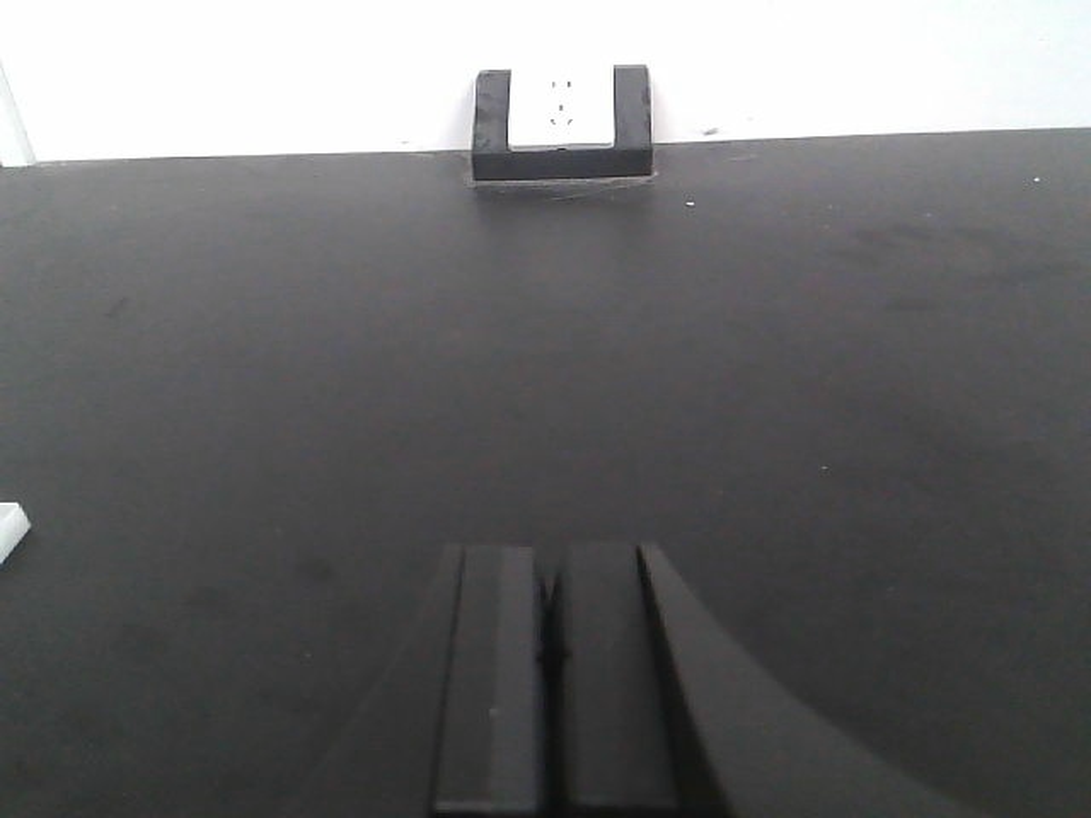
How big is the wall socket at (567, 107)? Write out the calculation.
Actual size ≈ 8.8 cm
Endpoints: (508, 109), (613, 107)
Apparent size = √((613 - 508)² + (109 - 107)²) = 105 px
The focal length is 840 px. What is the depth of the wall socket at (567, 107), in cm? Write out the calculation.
Distance from the camera = focal length × actual size / apparent size = 840 × 8.8 / 105 = 70.4 cm
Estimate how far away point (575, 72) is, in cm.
71.7
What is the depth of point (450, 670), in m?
0.086
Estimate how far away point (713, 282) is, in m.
0.527
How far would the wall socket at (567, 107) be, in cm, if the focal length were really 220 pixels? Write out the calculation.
Distance from the camera = focal length × actual size / apparent size = 220 × 8.8 / 105 = 18.4 cm
